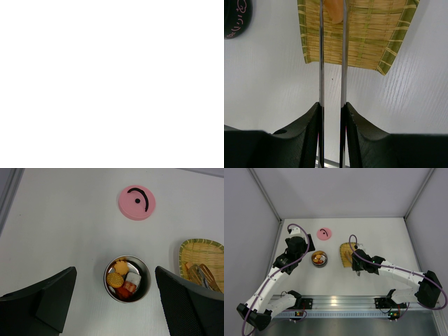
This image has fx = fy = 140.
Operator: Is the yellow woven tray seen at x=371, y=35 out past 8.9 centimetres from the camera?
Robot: yes
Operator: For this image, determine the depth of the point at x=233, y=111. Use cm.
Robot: 30.6 centimetres
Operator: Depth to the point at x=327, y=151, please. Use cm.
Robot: 28.0 centimetres
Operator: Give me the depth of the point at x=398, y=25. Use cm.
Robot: 18.1 centimetres
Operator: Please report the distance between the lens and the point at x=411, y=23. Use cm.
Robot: 20.2 centimetres
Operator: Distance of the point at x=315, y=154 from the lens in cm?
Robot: 9.0 centimetres
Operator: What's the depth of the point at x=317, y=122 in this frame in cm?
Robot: 9.4 centimetres
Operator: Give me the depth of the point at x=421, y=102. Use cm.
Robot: 22.3 centimetres
